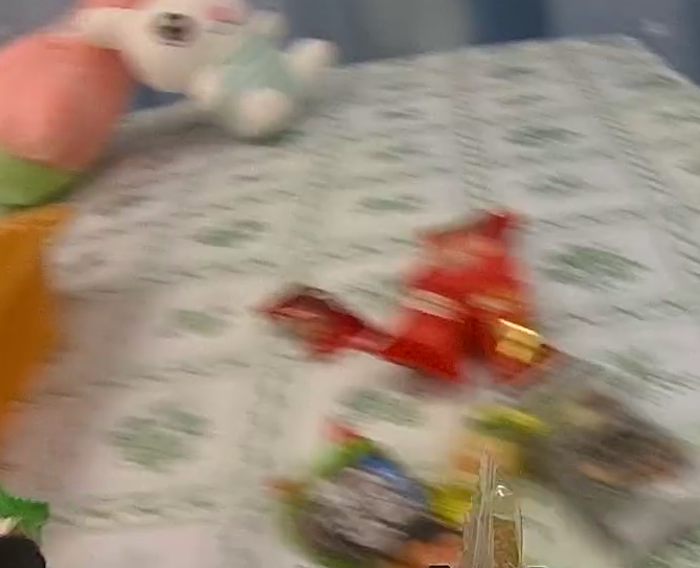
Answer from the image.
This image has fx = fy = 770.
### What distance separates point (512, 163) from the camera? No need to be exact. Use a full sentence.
The camera sees point (512, 163) at a depth of 0.48 m.

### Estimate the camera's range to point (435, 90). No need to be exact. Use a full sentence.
Relative to the camera, point (435, 90) sits at a depth of 0.65 m.

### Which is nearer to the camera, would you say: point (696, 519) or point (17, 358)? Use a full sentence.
Checking point (696, 519) against point (17, 358), the one with less depth is point (696, 519).

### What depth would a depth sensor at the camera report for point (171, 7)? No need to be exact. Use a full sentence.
The camera is separated from point (171, 7) by 0.58 m.

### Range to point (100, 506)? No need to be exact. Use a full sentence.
Point (100, 506) has a depth from the camera of 0.29 m.

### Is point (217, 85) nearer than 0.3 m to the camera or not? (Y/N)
N

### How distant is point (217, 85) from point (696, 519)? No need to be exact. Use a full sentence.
distance from point (696, 519) to point (217, 85) is roughly 0.48 m

